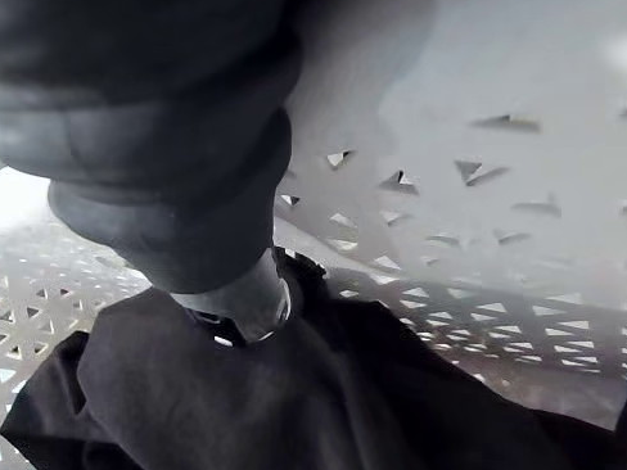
Prompt: Range to pixel [481, 189] in cm?
Response: Maybe 7.0 cm.

Prompt: What's the additional depth of pixel [599, 267] compared with pixel [248, 19] in cm?
Response: Roughly 3.7 cm farther from the camera.

Prompt: nearer the camera? pixel [148, 371] or pixel [541, 109]
Response: It's pixel [541, 109].

Prompt: What's the distance to pixel [501, 32] from the camera position in cm?
Response: Around 4.5 cm.

Prompt: depth from camera for pixel [366, 123]
[cm]
Response: 6.3 cm from the camera.

